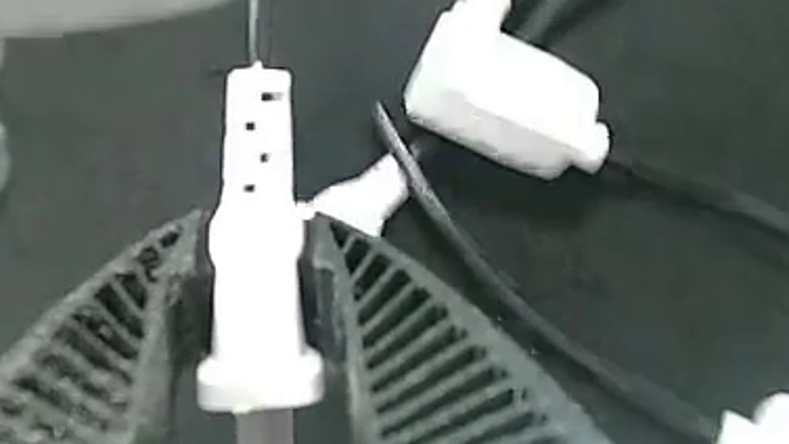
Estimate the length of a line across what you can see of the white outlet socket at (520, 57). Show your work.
True size ≈ 5.0 cm
Edges: (438, 16), (599, 97)
Size in pixels = √((599 - 438)² + (97 - 16)²) = 180 px
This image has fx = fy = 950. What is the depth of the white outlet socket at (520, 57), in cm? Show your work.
Depth = focal length × true size / size in pixels = 950 × 5.0 / 180 = 26.4 cm
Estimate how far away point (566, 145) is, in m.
0.267
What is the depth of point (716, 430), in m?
0.242
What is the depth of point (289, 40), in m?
0.302
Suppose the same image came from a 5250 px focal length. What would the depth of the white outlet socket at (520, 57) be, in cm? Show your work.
Depth = focal length × true size / size in pixels = 5250 × 5.0 / 180 = 145.8 cm
